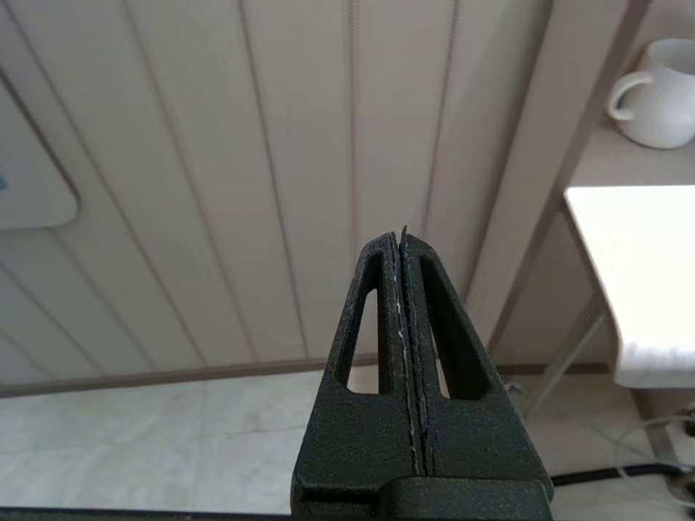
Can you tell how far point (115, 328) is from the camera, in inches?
38.4 inches.
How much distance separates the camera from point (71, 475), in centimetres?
103.5 centimetres.
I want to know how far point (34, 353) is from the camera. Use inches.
40.5 inches.
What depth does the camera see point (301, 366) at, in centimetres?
114.1 centimetres.
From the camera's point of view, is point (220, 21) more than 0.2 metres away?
Yes.
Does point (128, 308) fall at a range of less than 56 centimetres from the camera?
No.
